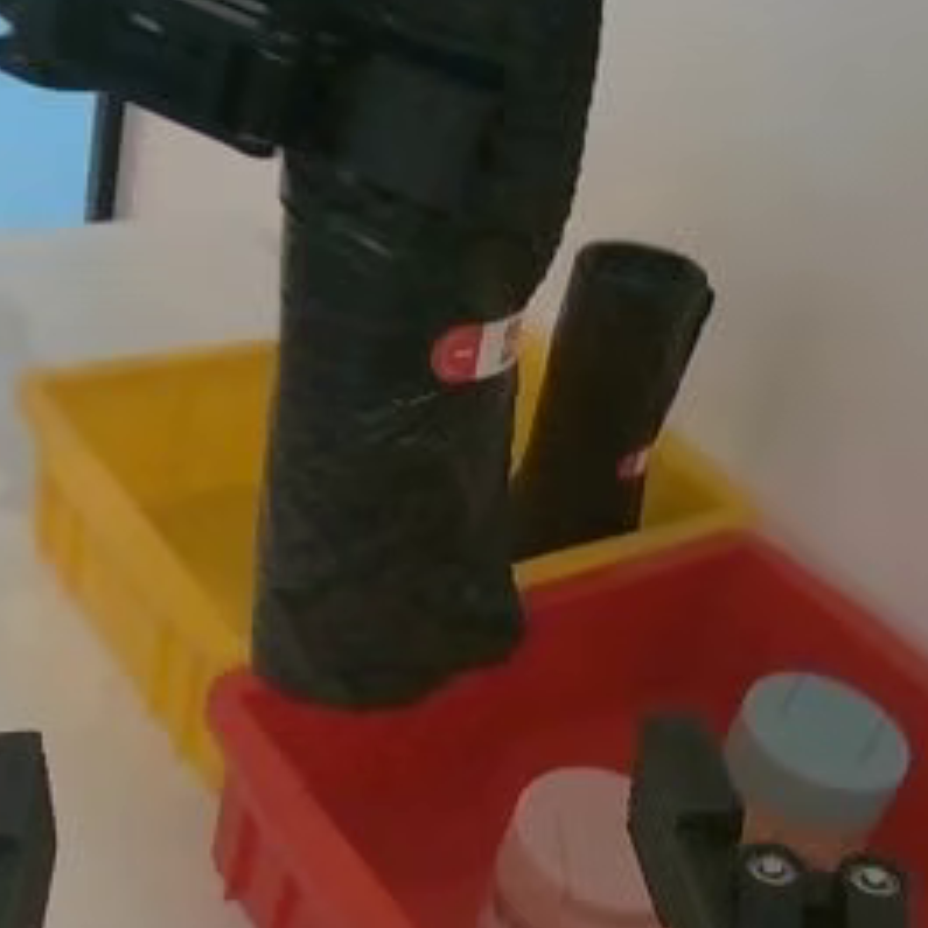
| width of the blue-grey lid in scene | 46mm |
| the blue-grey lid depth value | 397mm |
